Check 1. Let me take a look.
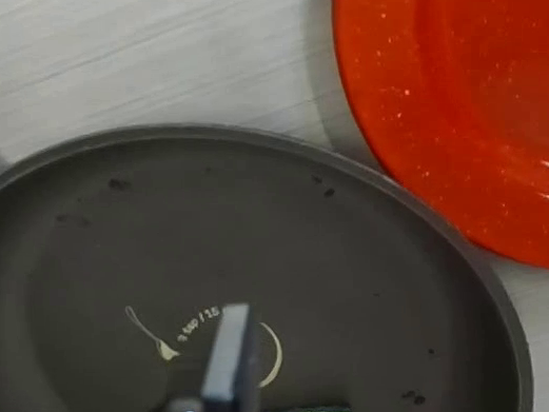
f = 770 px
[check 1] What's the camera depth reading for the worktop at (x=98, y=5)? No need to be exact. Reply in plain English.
Seen from the camera, the worktop at (x=98, y=5) lies at a depth of 362 millimetres.

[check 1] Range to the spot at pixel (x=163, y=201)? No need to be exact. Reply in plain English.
From the lens, the spot at pixel (x=163, y=201) is about 395 millimetres away.

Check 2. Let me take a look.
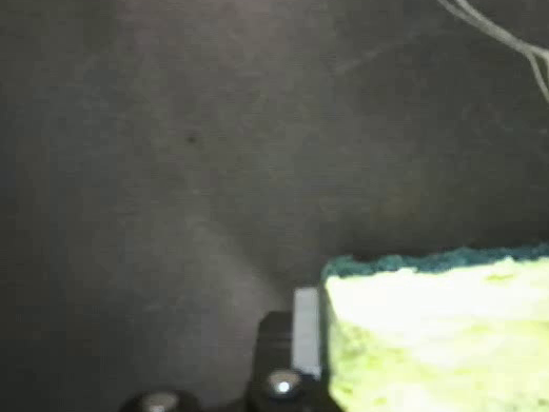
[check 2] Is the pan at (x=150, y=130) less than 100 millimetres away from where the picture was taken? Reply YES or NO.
NO

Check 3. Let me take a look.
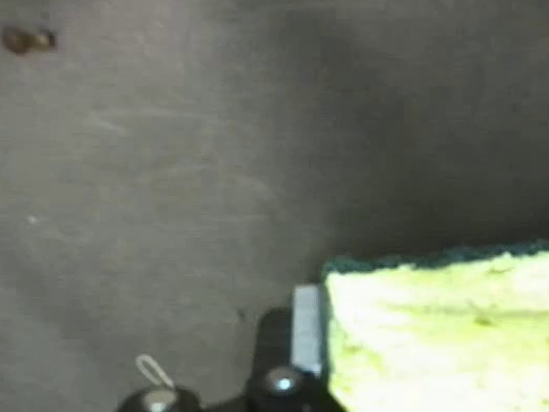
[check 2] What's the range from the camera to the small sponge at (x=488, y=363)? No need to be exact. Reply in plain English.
The distance between the lens and the small sponge at (x=488, y=363) is 150 millimetres.

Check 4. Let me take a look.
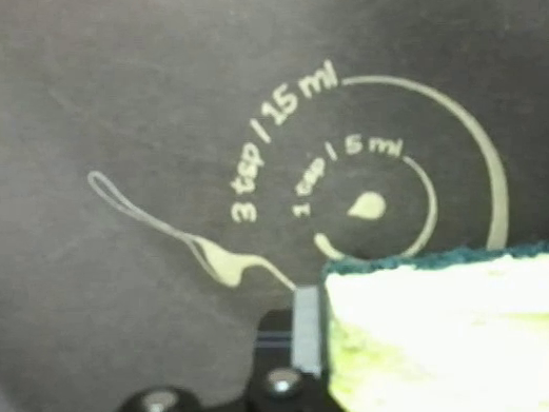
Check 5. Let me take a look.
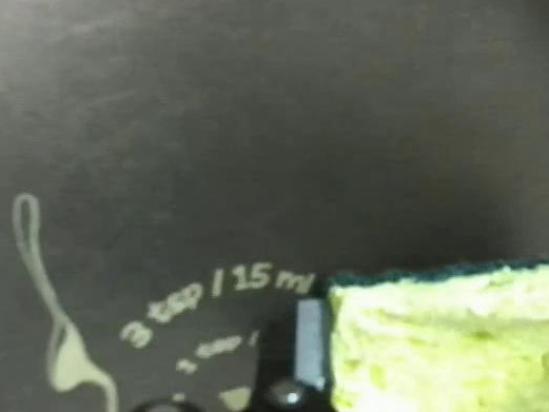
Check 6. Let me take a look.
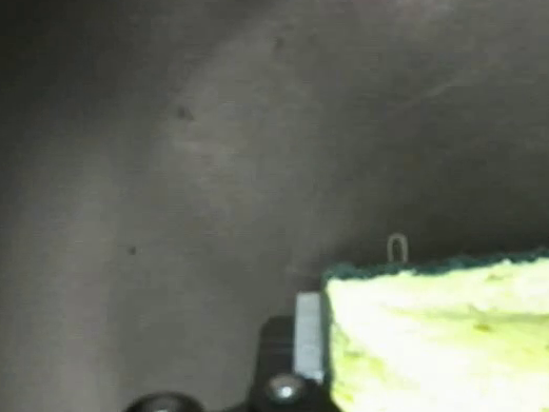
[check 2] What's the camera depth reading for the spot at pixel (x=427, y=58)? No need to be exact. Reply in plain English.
The camera is separated from the spot at pixel (x=427, y=58) by 147 millimetres.

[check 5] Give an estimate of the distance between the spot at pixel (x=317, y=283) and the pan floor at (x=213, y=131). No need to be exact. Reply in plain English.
A straight line from the spot at pixel (x=317, y=283) to the pan floor at (x=213, y=131) would be 41 millimetres long.

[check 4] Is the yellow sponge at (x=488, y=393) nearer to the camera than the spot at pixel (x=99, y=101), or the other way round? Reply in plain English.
Of the spot at pixel (x=99, y=101) and the yellow sponge at (x=488, y=393), the camera is closer to the yellow sponge at (x=488, y=393).

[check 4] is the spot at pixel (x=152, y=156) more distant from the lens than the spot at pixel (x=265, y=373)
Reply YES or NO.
YES

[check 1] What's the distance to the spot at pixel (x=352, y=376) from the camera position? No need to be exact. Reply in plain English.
The distance from the camera to the spot at pixel (x=352, y=376) is 433 millimetres.

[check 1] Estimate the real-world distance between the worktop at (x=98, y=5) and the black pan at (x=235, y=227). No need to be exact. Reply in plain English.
The real-world distance between the worktop at (x=98, y=5) and the black pan at (x=235, y=227) is approximately 123 millimetres.

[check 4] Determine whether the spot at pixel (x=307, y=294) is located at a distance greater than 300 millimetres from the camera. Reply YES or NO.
NO

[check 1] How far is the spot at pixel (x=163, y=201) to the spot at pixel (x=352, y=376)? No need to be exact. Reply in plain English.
The direct distance between the spot at pixel (x=163, y=201) and the spot at pixel (x=352, y=376) works out to 146 millimetres.

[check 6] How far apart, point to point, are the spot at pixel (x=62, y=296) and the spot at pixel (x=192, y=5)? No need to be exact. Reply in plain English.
The real-world distance between the spot at pixel (x=62, y=296) and the spot at pixel (x=192, y=5) is approximately 76 millimetres.

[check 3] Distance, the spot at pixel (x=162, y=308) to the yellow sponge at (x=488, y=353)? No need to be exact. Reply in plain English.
The distance from the spot at pixel (x=162, y=308) to the yellow sponge at (x=488, y=353) is 75 millimetres.

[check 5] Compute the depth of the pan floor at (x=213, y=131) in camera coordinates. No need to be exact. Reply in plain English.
The camera sees the pan floor at (x=213, y=131) at a depth of 154 millimetres.

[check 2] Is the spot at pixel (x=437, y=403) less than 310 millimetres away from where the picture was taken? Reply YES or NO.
YES

